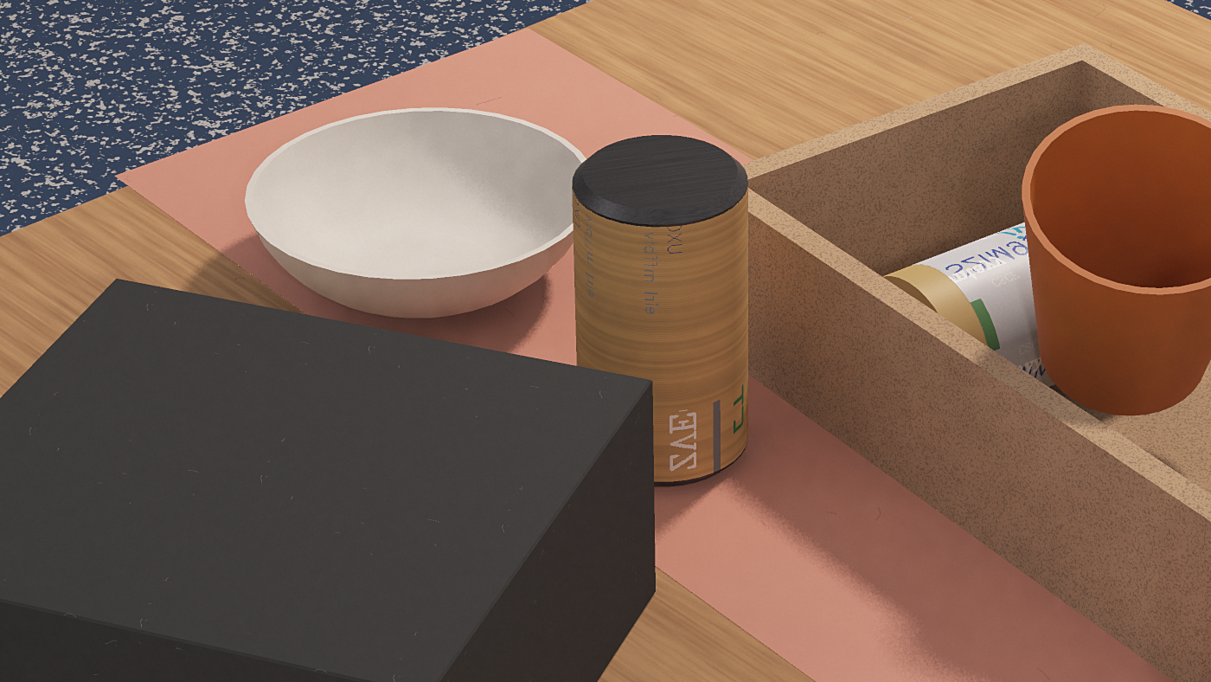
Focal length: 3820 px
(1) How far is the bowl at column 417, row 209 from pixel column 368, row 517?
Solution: about 0.4 m
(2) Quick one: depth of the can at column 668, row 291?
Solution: about 1.4 m
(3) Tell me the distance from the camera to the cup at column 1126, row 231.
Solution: about 1.5 m
